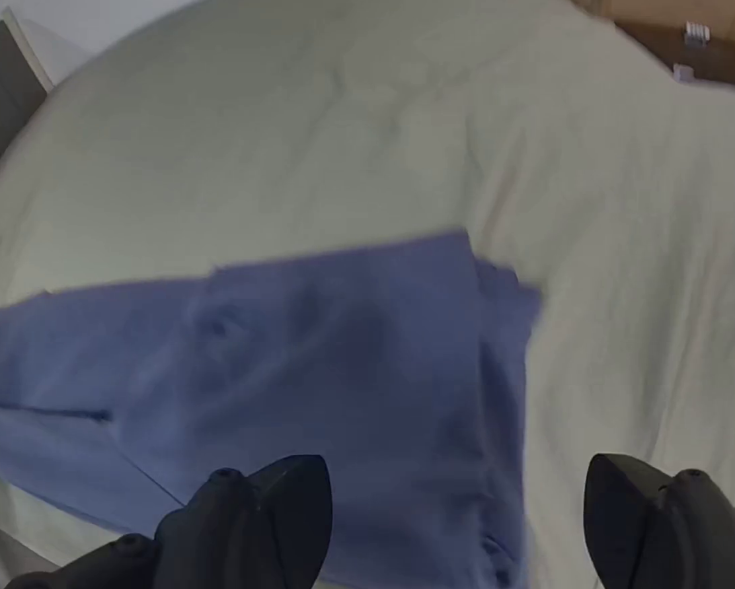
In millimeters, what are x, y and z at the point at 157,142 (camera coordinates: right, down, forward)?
(-254, -173, 391)

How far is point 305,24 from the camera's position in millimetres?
474

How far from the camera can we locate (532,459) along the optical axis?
163 millimetres

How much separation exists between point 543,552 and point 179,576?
6.35 inches

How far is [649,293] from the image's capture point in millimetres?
186

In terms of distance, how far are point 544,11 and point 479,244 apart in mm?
428

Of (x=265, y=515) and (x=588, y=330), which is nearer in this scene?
(x=265, y=515)

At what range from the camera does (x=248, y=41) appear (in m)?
0.488

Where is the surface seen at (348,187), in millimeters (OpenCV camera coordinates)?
(-16, -78, 276)

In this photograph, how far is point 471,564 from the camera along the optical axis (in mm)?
136

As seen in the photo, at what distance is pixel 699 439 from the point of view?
0.139m

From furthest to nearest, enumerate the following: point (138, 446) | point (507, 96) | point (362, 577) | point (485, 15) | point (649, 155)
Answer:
1. point (485, 15)
2. point (507, 96)
3. point (649, 155)
4. point (138, 446)
5. point (362, 577)

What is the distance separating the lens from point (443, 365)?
0.182 m

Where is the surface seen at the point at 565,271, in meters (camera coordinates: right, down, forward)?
(0.118, -0.014, 0.206)

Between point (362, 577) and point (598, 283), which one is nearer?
point (362, 577)

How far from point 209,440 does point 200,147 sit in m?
0.282

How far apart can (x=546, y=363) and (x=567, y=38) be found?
407mm

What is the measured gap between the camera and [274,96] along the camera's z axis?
0.371 m

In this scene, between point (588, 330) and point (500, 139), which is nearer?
point (588, 330)

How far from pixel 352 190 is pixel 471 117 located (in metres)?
0.121

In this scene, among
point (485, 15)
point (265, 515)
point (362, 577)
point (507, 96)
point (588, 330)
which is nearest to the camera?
point (265, 515)

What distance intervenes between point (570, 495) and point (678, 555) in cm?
12.0

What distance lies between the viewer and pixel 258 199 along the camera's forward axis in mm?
292
